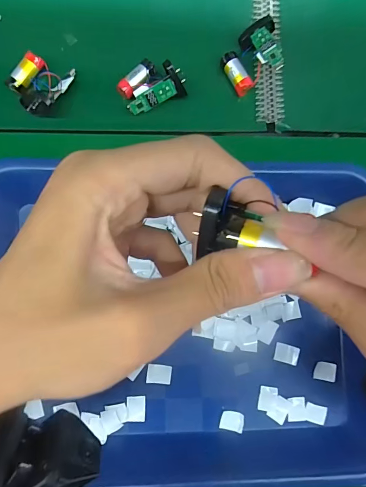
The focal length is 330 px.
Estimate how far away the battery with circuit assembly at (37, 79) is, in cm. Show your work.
Endpoints: (74, 68), (39, 115)
True size ≈ 5.1 cm
Size in pixels = √((74 − 39)² + (115 − 68)²) = 59 px
Depth = focal length × true size / size in pixels = 330 × 5.1 / 59 = 28.5 cm
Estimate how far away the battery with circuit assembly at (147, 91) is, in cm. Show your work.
Endpoints: (119, 93), (180, 69)
True size ≈ 5.7 cm
Size in pixels = √((180 − 119)² + (93 − 69)²) = 66 px
Depth = focal length × true size / size in pixels = 330 × 5.7 / 66 = 28.5 cm
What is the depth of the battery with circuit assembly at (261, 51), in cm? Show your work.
Endpoints: (221, 69), (274, 29)
True size ≈ 5.9 cm
Size in pixels = √((274 − 221)² + (69 − 29)²) = 66 px
Depth = focal length × true size / size in pixels = 330 × 5.9 / 66 = 29.5 cm
